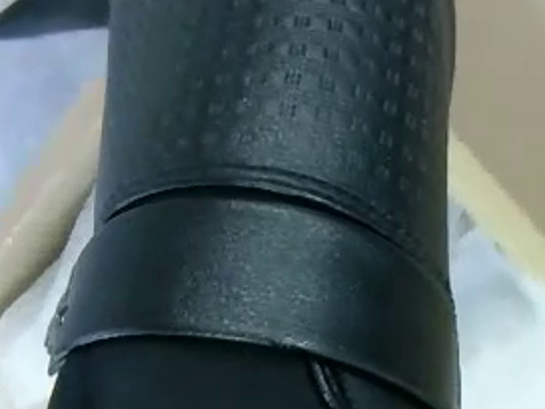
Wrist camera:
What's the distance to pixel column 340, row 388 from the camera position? 3.6 in.
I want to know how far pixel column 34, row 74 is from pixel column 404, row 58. 63.9 in.
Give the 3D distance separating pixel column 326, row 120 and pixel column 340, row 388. 1.6 in.
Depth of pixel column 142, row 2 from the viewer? 5.0 in.
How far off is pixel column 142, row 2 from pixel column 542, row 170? 12.7 in.
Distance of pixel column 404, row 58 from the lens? 4.7 in.
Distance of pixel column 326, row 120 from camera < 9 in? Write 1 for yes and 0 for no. 1
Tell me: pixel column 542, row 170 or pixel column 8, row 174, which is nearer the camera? Pixel column 542, row 170.
